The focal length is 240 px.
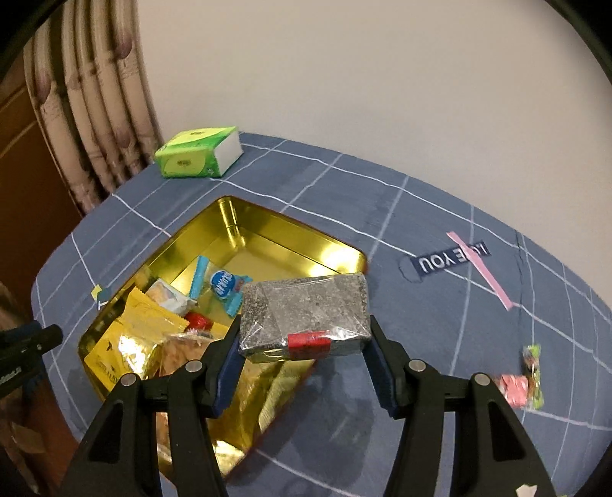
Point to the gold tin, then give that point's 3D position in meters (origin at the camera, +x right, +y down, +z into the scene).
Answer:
(291, 229), at (-0.014, -0.029, 0.230)

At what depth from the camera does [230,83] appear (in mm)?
401

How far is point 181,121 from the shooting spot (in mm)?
568

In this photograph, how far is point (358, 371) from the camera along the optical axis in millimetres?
178

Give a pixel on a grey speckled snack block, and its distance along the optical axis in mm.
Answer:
(306, 317), 100 mm

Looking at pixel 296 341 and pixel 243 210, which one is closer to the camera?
pixel 296 341

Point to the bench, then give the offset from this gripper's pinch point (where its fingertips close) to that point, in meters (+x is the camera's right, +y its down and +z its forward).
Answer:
[440, 325], offset (0.133, 0.029, 0.070)

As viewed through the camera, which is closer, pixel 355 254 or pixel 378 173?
pixel 355 254

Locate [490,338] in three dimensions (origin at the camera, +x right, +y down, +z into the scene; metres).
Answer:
(0.200, 0.085, 0.184)

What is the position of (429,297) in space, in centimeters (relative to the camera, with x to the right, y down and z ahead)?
(13.0, 4.0, 22.0)

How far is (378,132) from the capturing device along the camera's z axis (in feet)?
1.112

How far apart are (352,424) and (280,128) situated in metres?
0.498

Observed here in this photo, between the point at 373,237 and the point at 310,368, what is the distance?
181mm

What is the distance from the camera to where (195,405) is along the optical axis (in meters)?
0.055

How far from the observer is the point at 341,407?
16.0 cm

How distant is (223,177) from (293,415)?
347mm

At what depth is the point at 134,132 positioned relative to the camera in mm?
597

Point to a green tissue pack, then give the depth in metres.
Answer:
[199,153], 0.319 metres

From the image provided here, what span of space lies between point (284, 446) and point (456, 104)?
451mm

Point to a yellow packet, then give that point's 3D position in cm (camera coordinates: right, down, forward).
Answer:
[130, 337], at (-13.8, 6.1, 14.1)

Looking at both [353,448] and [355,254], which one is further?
[355,254]

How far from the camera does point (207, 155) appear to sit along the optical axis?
0.319 meters
